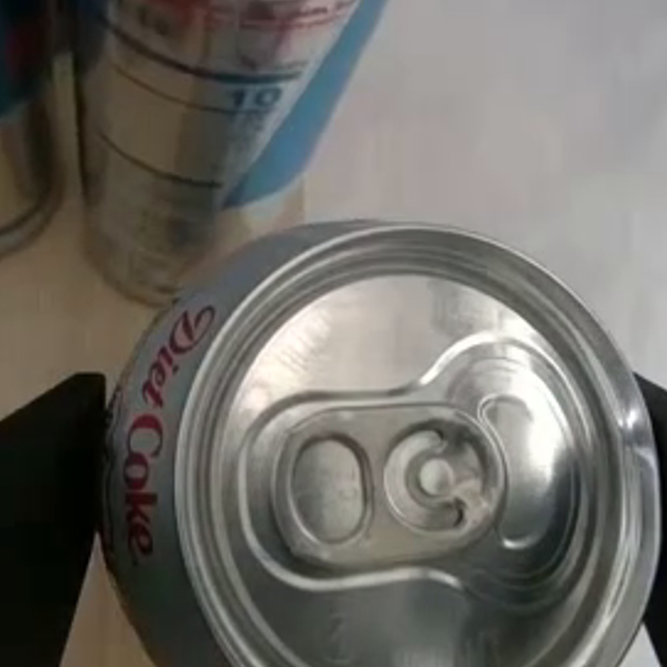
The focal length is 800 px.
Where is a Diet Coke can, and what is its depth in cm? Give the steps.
Location: (380, 471)
Endpoints: (104, 461), (655, 461)
Apparent size = 655 - 104 = 551 px
Actual size ~ 6.0 cm
Distance = focal length * actual size / apparent size = 800 * 6.0 / 551 = 8.7 cm
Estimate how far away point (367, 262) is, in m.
0.088
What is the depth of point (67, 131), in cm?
20.8
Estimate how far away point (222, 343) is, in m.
0.084
